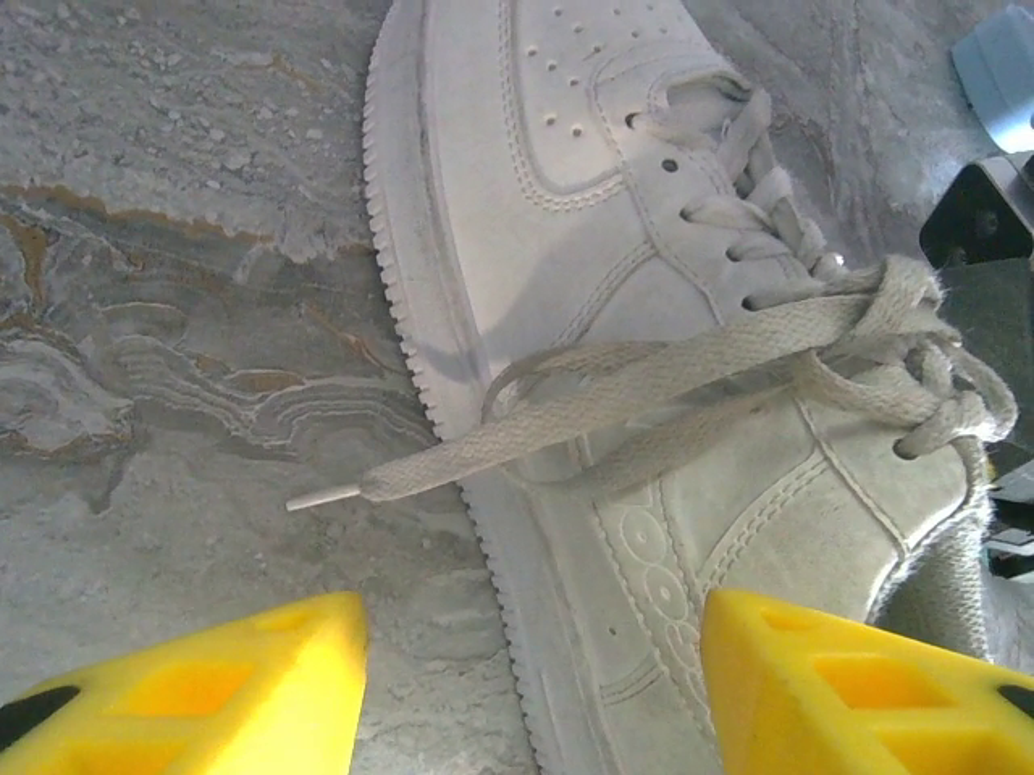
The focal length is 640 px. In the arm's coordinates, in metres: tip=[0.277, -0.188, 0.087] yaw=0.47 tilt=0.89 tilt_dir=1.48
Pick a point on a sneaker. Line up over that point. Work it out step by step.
Sneaker: at (647, 322)
Going straight down, the gripper lands at: (364, 601)
Offset right in the image ≈ 0.036 m
Offset up in the image ≈ 0.059 m
Image right, in the arm's axes = (cos(yaw), sin(yaw)) = (cos(0.47), sin(0.47)) = (0.892, 0.453)
Image up, in the arm's axes = (-sin(yaw), cos(yaw)) = (-0.453, 0.892)
Move = offset right · image right + offset up · image up = 0.036 · (0.892, 0.453) + 0.059 · (-0.453, 0.892) = (0.005, 0.069) m
Target = tip + move = (0.277, -0.188) + (0.005, 0.069) = (0.282, -0.119) m
Length of the move = √(0.005² + 0.069²) = 0.069 m
Lined up to begin with (within 0.02 m)? 0.069 ≥ 0.02, so no
